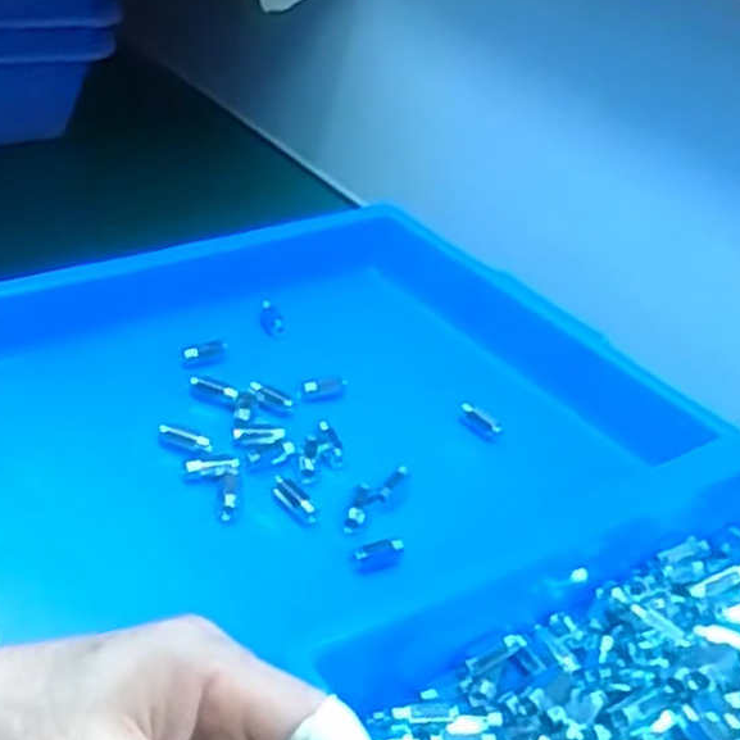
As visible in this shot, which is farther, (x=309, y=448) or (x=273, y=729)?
(x=309, y=448)

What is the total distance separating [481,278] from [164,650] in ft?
1.523

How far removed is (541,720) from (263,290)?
340 mm

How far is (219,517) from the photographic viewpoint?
0.489 meters

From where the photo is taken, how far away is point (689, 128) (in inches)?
24.97

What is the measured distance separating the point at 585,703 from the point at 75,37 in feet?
1.883

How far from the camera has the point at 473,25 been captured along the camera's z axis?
0.725 m

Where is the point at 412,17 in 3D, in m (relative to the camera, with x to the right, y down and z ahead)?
(0.025, -0.240, 0.765)

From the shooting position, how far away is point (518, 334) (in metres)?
0.685

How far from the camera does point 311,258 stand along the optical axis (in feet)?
2.265

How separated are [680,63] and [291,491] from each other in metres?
0.324

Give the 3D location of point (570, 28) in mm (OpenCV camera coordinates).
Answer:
(113, -198, 667)

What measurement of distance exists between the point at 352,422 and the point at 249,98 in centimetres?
35.8

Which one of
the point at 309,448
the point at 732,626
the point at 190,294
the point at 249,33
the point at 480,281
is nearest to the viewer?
the point at 732,626

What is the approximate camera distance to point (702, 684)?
43.4 cm

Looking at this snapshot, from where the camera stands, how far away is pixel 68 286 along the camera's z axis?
0.559 metres

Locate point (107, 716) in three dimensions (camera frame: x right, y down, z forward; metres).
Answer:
(-0.067, 0.089, 0.249)

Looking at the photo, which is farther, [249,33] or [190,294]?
[249,33]

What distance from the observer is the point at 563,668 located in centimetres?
44.7

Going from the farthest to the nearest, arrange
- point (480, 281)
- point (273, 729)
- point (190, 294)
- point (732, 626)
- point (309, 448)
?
point (480, 281) → point (190, 294) → point (309, 448) → point (732, 626) → point (273, 729)

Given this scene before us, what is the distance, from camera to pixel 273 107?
2.734 ft

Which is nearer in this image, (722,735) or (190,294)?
(722,735)

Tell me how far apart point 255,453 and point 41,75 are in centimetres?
38.5
